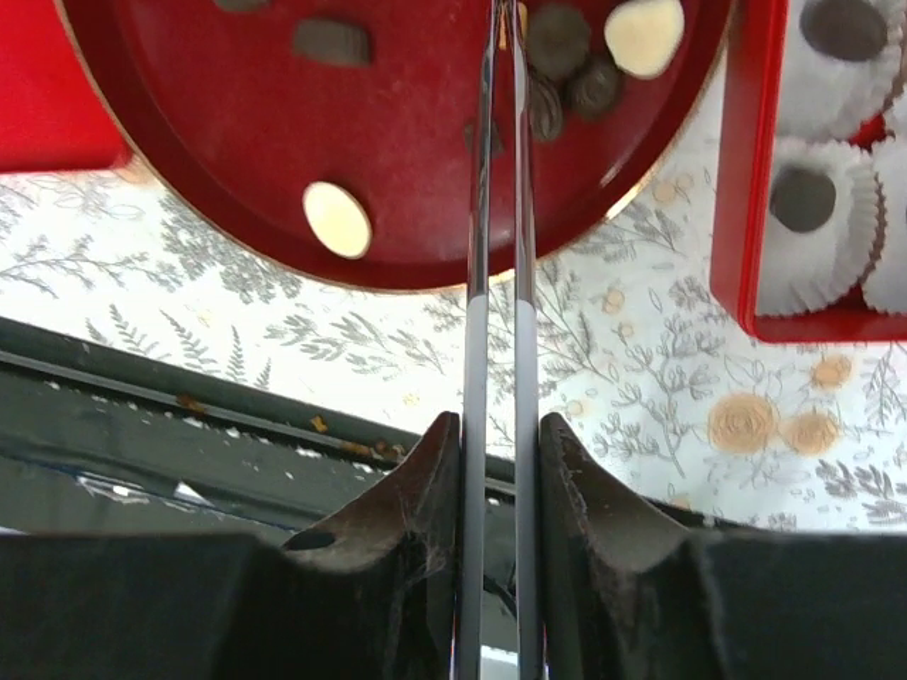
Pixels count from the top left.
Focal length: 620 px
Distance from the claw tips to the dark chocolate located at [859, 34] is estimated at 24.5cm.
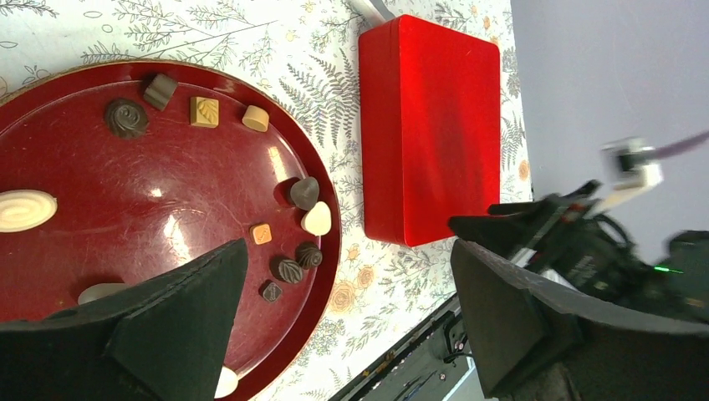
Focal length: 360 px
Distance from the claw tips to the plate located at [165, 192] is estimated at 21.5cm.
